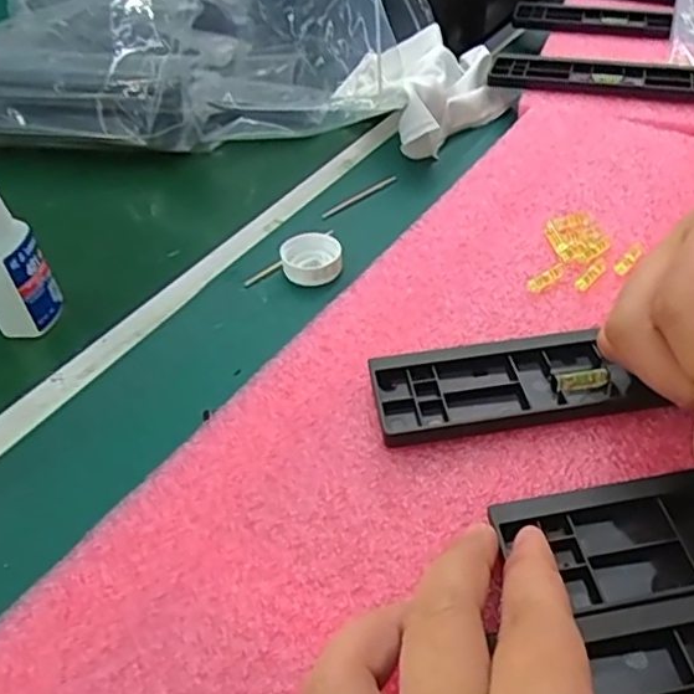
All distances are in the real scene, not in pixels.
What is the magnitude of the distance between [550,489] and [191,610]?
0.400 feet

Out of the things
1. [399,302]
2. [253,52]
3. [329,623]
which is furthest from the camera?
[253,52]

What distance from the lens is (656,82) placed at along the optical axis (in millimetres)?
457

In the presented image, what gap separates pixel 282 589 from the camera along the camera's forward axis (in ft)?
0.698

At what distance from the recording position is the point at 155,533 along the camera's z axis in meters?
0.233

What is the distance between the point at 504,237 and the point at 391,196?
10.3 centimetres

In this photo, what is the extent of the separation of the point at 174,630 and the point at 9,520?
96 mm

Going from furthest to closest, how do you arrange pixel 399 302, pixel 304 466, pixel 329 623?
1. pixel 399 302
2. pixel 304 466
3. pixel 329 623

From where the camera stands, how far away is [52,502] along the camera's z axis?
272mm

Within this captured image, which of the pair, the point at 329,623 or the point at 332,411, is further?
the point at 332,411

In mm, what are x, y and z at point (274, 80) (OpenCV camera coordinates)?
(-51, -198, 537)

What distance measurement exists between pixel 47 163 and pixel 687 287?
1.548 feet

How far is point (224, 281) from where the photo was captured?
1.185 feet

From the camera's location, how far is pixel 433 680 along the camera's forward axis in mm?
145

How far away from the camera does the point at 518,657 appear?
14.6cm

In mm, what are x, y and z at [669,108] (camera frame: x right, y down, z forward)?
(211, -156, 440)

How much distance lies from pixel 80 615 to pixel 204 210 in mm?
376

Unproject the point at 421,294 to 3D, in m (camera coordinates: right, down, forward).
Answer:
(0.035, -0.024, 0.317)

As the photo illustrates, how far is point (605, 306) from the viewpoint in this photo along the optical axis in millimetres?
303

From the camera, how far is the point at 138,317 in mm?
358

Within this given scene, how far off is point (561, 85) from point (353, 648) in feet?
1.383

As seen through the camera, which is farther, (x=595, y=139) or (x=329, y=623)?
(x=595, y=139)

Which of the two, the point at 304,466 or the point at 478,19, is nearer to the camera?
the point at 304,466
